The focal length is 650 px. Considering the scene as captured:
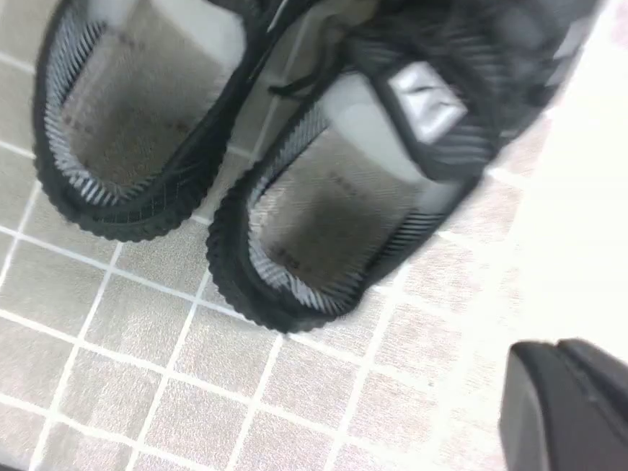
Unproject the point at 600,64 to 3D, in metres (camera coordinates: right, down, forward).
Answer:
(0.144, -0.086, 0.339)

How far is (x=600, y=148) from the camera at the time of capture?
0.34 m

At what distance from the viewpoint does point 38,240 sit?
321 millimetres

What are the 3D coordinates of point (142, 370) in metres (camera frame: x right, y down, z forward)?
(-0.087, 0.069, 0.328)

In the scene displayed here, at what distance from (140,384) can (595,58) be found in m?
0.28

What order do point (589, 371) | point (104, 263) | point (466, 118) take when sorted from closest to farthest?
point (589, 371), point (466, 118), point (104, 263)

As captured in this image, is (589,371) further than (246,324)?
No

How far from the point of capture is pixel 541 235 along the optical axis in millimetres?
345

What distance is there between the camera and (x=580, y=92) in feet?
1.11

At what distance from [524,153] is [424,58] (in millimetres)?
121

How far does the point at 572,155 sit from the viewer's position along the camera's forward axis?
0.34m

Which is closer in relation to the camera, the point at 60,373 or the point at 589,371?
the point at 589,371

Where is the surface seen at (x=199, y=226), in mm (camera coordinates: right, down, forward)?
(-58, -5, 327)

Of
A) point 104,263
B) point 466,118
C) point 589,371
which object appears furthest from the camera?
point 104,263

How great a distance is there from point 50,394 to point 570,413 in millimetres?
289

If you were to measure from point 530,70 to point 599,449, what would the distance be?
0.619 feet

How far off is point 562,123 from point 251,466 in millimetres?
236

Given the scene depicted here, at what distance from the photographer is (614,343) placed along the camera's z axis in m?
0.35

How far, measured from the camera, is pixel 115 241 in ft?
1.06

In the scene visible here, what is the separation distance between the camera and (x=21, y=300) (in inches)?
12.64

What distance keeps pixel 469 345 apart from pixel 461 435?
0.05 metres

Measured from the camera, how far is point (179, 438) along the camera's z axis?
33.2 cm

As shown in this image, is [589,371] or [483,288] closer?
[589,371]
